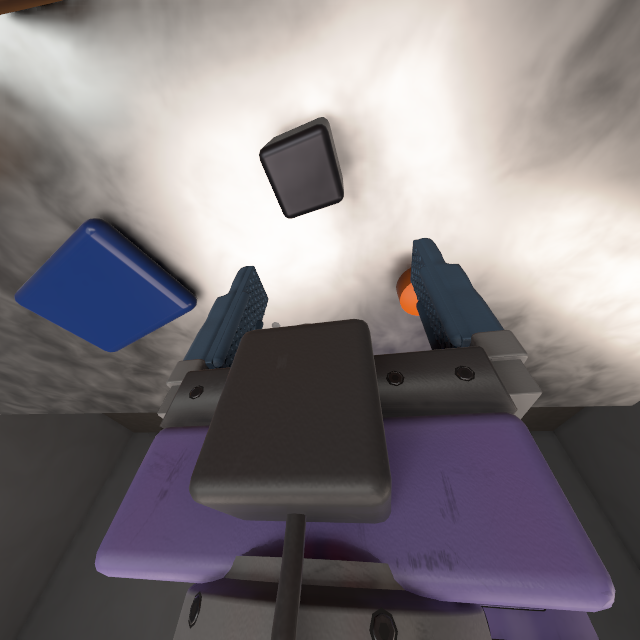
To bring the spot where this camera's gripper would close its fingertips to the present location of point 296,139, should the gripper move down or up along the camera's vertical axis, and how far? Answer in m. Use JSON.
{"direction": "up", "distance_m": 0.085}

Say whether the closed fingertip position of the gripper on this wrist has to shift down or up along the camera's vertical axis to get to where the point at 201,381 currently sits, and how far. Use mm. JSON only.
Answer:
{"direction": "down", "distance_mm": 50}

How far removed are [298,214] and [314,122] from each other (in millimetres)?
59

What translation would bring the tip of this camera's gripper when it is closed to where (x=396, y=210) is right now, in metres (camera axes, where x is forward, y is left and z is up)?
(0.077, -0.064, 0.074)

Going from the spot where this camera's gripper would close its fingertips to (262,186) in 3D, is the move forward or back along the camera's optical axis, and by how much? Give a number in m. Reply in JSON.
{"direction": "forward", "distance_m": 0.067}

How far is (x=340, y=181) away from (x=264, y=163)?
54 mm

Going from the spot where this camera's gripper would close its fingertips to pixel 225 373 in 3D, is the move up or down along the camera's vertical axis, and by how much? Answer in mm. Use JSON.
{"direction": "down", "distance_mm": 48}

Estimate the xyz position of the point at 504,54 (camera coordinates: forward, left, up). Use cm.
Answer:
(16.0, -12.1, 17.4)

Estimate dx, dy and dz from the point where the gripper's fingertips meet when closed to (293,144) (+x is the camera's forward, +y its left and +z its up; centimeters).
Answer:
(0.3, 2.5, 8.3)

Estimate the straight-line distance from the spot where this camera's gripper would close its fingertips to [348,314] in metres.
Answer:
0.177

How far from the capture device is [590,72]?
6.47 inches

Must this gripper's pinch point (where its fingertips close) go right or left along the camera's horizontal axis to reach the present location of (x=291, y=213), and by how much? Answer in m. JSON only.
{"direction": "left", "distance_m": 0.030}

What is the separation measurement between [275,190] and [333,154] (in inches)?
1.84

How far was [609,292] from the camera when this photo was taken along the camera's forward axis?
28.6 cm

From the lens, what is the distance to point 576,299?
295 mm

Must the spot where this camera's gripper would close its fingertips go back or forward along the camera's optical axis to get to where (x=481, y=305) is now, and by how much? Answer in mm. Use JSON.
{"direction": "back", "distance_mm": 63}

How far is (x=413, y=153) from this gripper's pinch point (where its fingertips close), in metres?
0.134

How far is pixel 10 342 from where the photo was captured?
1.328 feet

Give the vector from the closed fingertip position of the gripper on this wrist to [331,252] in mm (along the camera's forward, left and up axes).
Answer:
(110, -4, 43)

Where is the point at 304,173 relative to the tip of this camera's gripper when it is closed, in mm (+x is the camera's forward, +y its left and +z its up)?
(14, 19, 71)
